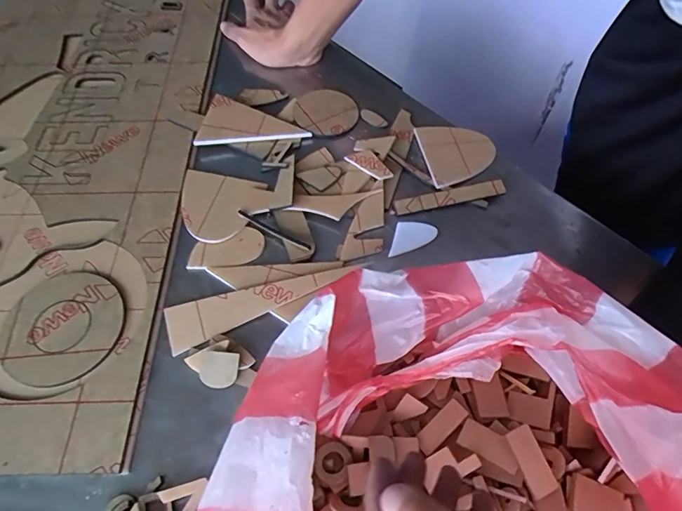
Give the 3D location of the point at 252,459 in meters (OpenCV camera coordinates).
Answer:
(-0.044, 0.101, 0.222)

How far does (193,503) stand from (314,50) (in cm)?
46.8

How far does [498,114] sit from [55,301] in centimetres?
121.8

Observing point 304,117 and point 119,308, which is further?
point 304,117

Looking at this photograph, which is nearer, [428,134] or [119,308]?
[119,308]

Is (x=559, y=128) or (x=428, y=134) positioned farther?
(x=559, y=128)

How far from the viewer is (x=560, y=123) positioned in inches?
47.56

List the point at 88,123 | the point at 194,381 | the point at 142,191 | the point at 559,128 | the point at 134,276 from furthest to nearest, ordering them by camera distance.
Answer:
the point at 559,128 → the point at 88,123 → the point at 142,191 → the point at 134,276 → the point at 194,381

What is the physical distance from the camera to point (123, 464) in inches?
12.34

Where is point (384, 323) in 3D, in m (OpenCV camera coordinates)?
(0.031, 0.048, 0.313)

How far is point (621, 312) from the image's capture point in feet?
0.88

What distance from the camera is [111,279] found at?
387 mm

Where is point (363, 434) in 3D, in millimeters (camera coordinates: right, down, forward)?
(15, 123, 307)

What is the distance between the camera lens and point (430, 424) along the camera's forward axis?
305 mm

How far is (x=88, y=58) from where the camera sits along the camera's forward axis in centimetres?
54.1

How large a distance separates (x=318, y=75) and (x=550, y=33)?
3.127 feet

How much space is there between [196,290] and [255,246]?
0.211 feet

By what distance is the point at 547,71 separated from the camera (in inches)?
48.12

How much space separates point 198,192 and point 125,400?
0.20m

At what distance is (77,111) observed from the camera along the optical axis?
496 millimetres

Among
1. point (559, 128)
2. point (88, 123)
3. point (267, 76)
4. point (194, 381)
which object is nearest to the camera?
point (194, 381)

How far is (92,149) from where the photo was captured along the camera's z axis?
0.47 metres

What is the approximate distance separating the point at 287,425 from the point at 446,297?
0.14m
